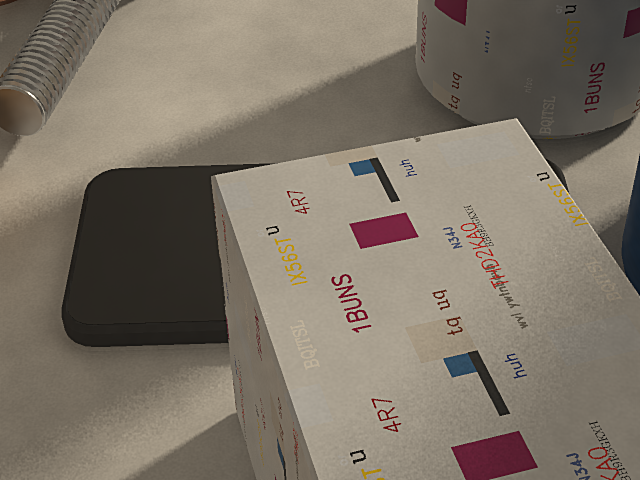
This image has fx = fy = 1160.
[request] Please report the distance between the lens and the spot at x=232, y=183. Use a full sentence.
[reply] Judging by eye, the spot at x=232, y=183 is 24.1 centimeters from the camera.
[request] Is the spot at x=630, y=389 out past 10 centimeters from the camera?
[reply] Yes
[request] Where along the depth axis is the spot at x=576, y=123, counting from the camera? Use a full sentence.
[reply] The distance between the lens and the spot at x=576, y=123 is 36.5 centimeters.
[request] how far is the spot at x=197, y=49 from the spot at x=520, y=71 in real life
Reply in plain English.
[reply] Straight-line distance, the spot at x=520, y=71 to the spot at x=197, y=49: 12.6 centimeters.
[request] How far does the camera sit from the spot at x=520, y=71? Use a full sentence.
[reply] The distance from the camera to the spot at x=520, y=71 is 35.4 centimeters.
